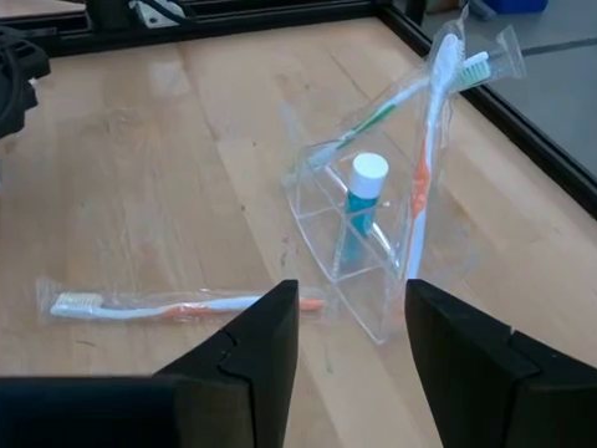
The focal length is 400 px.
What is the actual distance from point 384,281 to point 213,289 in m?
0.131

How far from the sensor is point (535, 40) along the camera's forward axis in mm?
2409

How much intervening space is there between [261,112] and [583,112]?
7.133ft

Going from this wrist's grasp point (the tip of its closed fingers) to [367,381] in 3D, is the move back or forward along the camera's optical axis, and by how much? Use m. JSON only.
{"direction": "forward", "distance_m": 0.151}

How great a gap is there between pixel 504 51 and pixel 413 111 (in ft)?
0.732

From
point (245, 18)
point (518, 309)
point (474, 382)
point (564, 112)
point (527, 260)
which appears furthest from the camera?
point (564, 112)

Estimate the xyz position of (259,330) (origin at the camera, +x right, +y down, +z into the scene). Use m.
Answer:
(-0.007, 0.020, 0.074)

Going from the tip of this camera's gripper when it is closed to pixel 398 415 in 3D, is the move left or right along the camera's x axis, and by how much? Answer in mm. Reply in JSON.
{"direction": "right", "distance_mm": 48}

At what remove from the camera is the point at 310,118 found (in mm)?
433

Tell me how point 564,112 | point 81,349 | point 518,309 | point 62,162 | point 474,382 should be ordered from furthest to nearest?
point 564,112 > point 62,162 > point 518,309 > point 81,349 > point 474,382

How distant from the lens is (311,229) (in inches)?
13.28

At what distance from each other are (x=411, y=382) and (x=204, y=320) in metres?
0.147

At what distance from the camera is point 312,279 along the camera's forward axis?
307mm

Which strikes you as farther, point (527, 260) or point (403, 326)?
point (527, 260)

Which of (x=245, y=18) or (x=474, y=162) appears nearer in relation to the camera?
(x=474, y=162)

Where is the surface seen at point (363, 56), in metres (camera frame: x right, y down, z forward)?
(0.087, -0.221, 0.524)

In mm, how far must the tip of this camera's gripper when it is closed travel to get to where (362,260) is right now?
214

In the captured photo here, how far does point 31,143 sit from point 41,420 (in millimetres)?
433

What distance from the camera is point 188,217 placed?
34.0cm

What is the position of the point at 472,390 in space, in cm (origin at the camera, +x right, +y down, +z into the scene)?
(3.1, 2.9, 6.9)

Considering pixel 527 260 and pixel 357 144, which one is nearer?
pixel 527 260

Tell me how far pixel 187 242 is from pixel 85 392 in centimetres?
29.8

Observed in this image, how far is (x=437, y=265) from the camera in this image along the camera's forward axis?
31.9 cm

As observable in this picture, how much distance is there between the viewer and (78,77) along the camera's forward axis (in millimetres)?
460

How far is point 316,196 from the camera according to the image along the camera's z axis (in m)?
0.362

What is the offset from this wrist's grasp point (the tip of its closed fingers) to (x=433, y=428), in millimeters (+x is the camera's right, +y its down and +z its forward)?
(69, 108, 134)

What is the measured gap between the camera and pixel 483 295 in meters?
0.303
